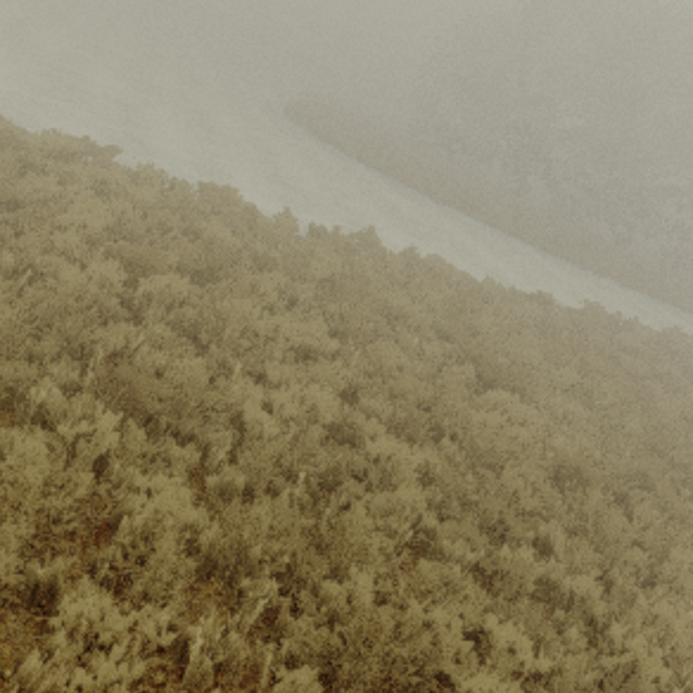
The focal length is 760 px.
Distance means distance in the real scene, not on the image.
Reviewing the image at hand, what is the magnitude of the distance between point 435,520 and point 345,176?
2305 centimetres

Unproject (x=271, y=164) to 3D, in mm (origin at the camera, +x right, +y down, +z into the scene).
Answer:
(-2521, -6271, 25291)

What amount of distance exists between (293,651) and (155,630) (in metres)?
0.95

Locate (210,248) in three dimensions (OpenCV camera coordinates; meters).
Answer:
(-2.23, -1.70, 12.57)

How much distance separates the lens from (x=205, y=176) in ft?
64.6

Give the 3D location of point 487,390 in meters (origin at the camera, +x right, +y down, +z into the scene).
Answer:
(2.30, 0.61, 12.50)

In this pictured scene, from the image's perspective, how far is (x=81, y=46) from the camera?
31.1m

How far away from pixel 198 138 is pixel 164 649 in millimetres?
20655

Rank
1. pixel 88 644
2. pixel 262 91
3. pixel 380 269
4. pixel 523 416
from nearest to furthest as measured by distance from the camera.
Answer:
pixel 88 644, pixel 523 416, pixel 380 269, pixel 262 91

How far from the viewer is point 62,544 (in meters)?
5.64

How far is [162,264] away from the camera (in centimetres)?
1016

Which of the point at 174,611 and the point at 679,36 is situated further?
the point at 679,36

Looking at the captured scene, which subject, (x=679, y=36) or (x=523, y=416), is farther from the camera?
(x=679, y=36)

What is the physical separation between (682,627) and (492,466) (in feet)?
9.12

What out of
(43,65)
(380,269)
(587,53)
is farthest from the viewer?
(587,53)

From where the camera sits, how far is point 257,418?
8.00m

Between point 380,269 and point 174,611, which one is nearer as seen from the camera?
point 174,611

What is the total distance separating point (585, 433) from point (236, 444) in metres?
6.41

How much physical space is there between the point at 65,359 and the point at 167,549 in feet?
9.84

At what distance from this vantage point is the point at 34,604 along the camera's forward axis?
5452mm
